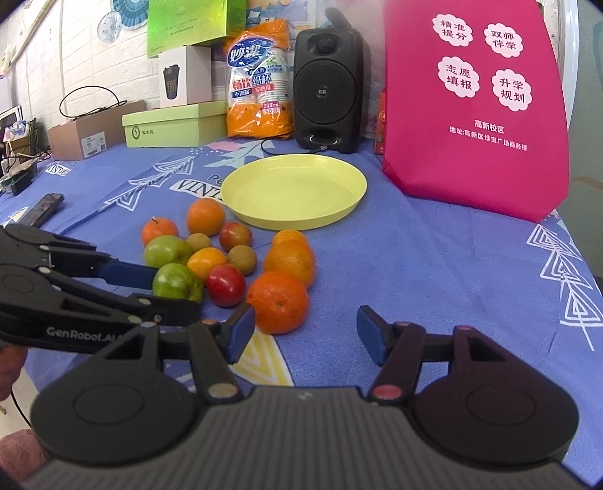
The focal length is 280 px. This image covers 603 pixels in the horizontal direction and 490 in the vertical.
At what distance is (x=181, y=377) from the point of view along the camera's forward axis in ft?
0.430

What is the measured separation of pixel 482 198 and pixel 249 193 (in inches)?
12.27

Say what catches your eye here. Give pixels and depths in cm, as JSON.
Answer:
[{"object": "orange cup pack", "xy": [260, 79], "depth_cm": 50.4}, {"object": "pink bag", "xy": [478, 101], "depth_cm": 30.7}, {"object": "yellow plate", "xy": [294, 188], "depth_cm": 36.8}]

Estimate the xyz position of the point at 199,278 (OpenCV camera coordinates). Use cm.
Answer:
(-8.0, 2.8, 20.4)

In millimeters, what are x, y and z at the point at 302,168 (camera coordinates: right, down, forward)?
(-3, -111, 417)

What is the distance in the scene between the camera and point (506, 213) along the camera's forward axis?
0.313 m

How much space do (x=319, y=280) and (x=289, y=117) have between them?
0.423 meters

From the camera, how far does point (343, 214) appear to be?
29.8cm

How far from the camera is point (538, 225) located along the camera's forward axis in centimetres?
29.5

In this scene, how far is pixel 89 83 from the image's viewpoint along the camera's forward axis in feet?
2.401

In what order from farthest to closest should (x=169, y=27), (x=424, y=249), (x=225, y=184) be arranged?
(x=169, y=27)
(x=225, y=184)
(x=424, y=249)

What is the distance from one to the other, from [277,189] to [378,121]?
229mm

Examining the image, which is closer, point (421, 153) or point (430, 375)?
point (430, 375)

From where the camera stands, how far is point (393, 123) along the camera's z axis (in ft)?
1.069

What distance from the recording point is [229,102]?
537 mm

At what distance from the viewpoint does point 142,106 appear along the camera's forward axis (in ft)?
2.309

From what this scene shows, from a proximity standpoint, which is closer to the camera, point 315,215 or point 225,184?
point 315,215

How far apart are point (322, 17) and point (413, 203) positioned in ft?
1.469
